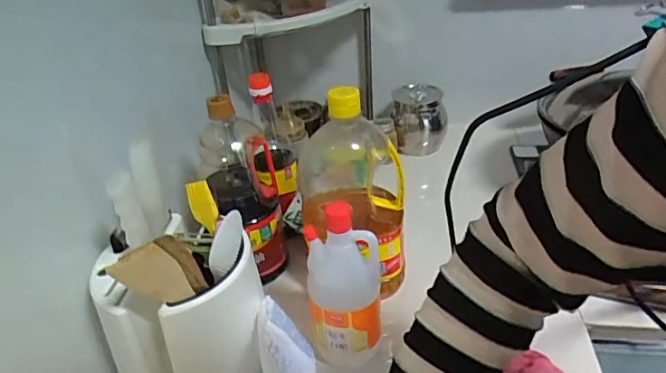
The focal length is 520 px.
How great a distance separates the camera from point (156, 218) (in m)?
0.575

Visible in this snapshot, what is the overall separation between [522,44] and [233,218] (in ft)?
3.827

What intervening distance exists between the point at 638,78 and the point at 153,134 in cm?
98.9

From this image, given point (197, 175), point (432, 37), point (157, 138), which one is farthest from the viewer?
point (432, 37)

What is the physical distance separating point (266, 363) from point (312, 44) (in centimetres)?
73.3

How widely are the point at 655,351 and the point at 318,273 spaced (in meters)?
0.516

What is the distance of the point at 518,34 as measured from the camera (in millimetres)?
1410

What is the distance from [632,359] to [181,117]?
92.9 cm

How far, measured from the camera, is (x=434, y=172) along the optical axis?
3.804 feet

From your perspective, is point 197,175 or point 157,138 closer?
point 197,175

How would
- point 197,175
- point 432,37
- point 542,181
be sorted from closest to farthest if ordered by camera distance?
point 542,181, point 197,175, point 432,37

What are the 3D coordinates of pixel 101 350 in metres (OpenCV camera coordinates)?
(-0.285, 0.203, 0.632)

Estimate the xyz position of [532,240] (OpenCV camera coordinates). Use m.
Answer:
(0.134, 0.036, 0.347)

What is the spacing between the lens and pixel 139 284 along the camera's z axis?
46.9cm

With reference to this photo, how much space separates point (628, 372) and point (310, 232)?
536mm

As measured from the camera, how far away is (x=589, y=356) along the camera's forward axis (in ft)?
2.000

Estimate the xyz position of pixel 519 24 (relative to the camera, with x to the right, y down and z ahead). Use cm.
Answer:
(50.6, -43.9, 140.2)

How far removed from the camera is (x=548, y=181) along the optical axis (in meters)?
0.337

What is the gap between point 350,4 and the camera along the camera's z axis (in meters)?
0.954

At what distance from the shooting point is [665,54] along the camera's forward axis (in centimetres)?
26.8

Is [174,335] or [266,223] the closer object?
[174,335]

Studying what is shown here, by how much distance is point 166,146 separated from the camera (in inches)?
45.38

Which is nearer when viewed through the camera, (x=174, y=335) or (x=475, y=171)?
(x=174, y=335)
